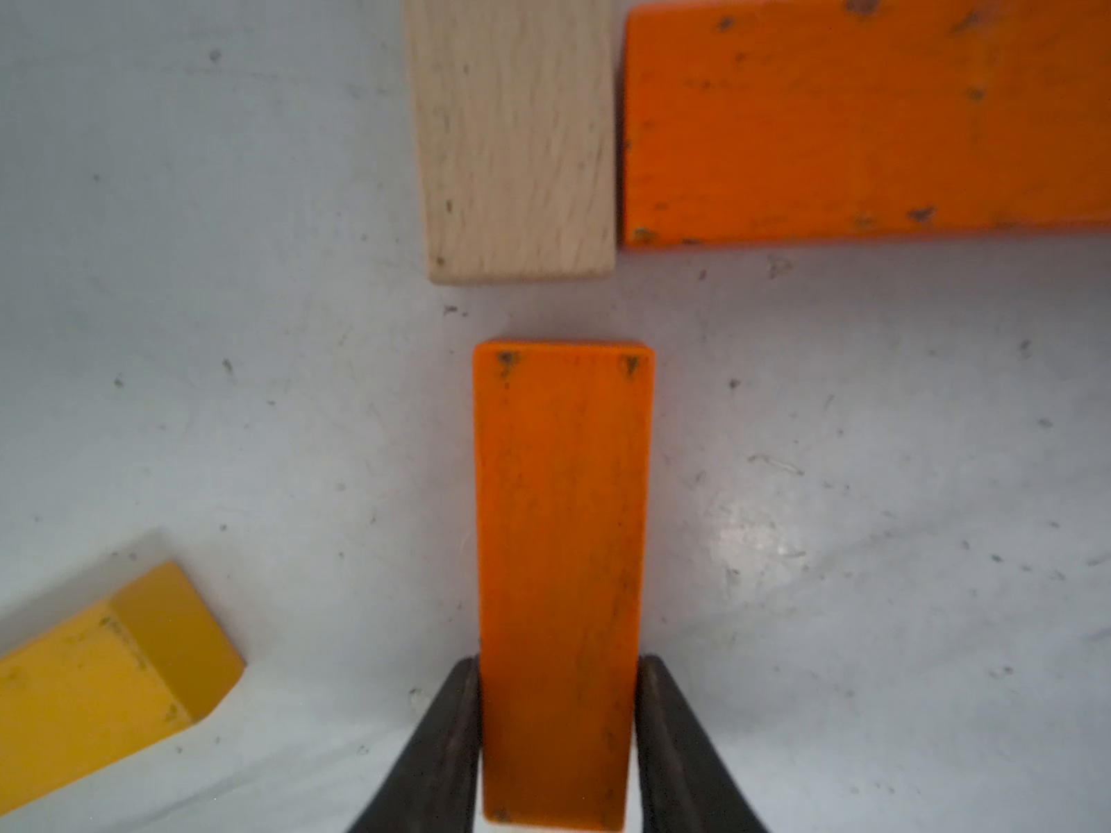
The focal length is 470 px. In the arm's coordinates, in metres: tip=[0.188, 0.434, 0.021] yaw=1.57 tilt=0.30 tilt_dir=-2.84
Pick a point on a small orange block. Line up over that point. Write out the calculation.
Small orange block: at (560, 541)
Where the gripper would land: (560, 681)
Error right in the image ≈ 0.000 m
Error up in the image ≈ 0.034 m
Image right, in the arm's axes = (cos(yaw), sin(yaw)) = (cos(1.57), sin(1.57)) = (0.001, 1.000)
Image up, in the arm's axes = (-sin(yaw), cos(yaw)) = (-1.000, 0.001)
Move = error right · image right + error up · image up = 0.000 · (0.001, 1.000) + 0.034 · (-1.000, 0.001) = (-0.034, 0.000) m
Goal = tip + move = (0.188, 0.434) + (-0.034, 0.000) = (0.154, 0.434) m
Length of the move = √((-0.034)² + 0.000²) = 0.034 m
Lined up already (within 0.02 m)? 0.034 ≥ 0.02, so no
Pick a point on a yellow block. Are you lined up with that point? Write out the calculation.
Yellow block: at (54, 692)
Where the gripper would land: (560, 681)
Error right in the image ≈ -0.098 m
Error up in the image ≈ 0.001 m
Image right, in the arm's axes = (cos(yaw), sin(yaw)) = (cos(1.57), sin(1.57)) = (0.001, 1.000)
Image up, in the arm's axes = (-sin(yaw), cos(yaw)) = (-1.000, 0.001)
Move = error right · image right + error up · image up = -0.098 · (0.001, 1.000) + 0.001 · (-1.000, 0.001) = (-0.001, -0.098) m
Goal = tip + move = (0.188, 0.434) + (-0.001, -0.098) = (0.187, 0.336) m
Length of the move = √((-0.001)² + (-0.098)²) = 0.098 m
Lined up (within 0.02 m)? 0.098 ≥ 0.02, so no
